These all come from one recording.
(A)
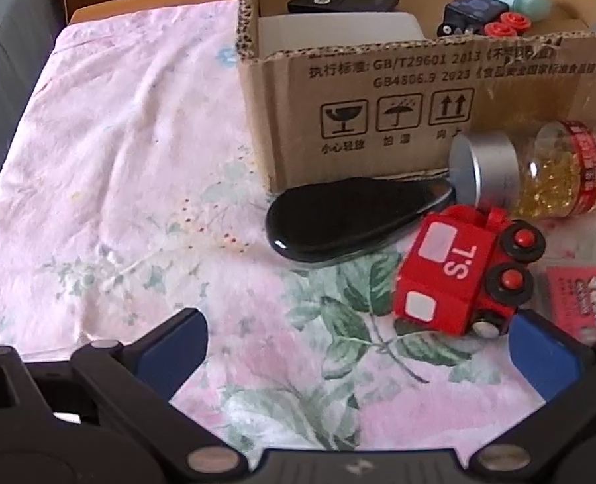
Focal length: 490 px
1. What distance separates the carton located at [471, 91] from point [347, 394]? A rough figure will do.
14 cm
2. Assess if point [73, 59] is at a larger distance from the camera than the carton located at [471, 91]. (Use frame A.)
Yes
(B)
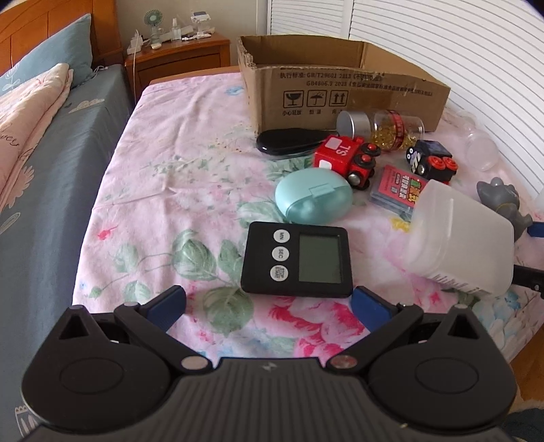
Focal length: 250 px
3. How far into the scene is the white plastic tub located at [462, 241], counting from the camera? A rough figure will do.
12 cm
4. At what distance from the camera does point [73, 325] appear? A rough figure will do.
7 cm
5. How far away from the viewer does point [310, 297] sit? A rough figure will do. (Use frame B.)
15 cm
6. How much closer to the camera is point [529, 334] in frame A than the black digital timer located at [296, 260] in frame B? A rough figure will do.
4 cm
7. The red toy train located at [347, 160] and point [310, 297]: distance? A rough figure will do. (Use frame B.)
11 cm
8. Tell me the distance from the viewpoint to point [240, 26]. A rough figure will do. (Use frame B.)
114 cm
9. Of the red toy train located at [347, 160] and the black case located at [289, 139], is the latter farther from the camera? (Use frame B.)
Yes
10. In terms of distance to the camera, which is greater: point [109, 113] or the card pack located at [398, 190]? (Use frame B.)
Point [109, 113]
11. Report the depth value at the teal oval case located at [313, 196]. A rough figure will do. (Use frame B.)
17 cm
